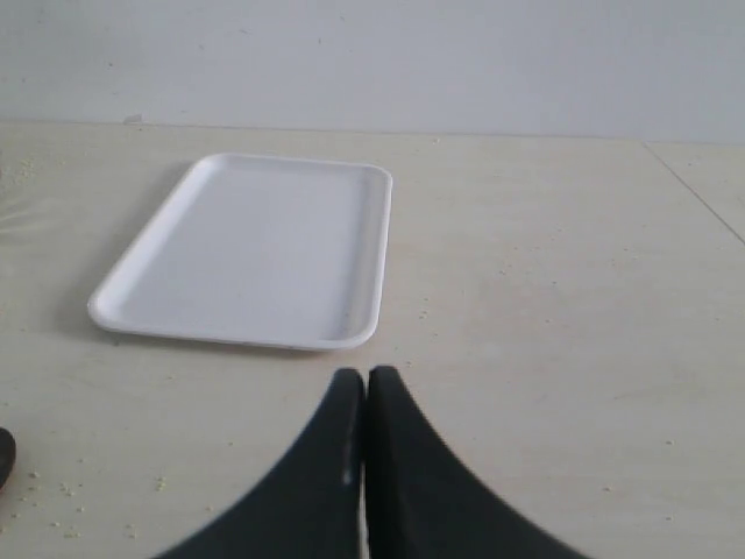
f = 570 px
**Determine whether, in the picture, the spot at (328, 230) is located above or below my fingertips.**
Above.

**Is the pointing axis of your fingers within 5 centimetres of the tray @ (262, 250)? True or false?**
False.

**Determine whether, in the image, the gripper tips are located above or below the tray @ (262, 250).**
Below.

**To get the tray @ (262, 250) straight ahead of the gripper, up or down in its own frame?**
Down.

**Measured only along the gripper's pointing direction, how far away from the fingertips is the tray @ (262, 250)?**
33.8 centimetres.

